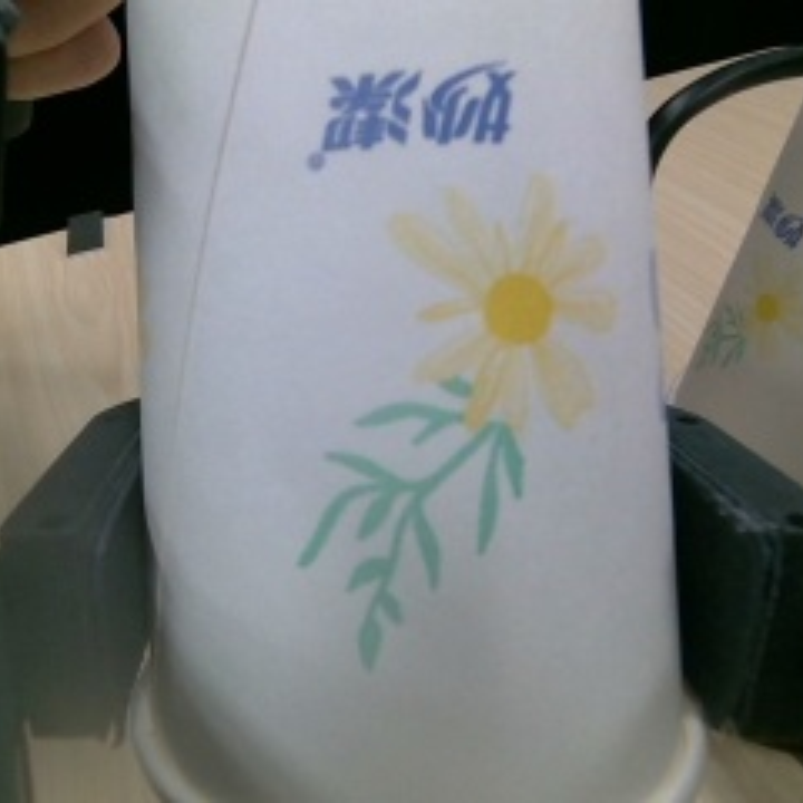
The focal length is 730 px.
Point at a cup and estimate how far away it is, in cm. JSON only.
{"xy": [406, 486], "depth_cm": 5.2}
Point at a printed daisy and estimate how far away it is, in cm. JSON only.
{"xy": [516, 276], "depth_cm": 5.3}
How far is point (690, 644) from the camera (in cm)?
6.7
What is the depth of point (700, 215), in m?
0.362
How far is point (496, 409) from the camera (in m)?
0.052
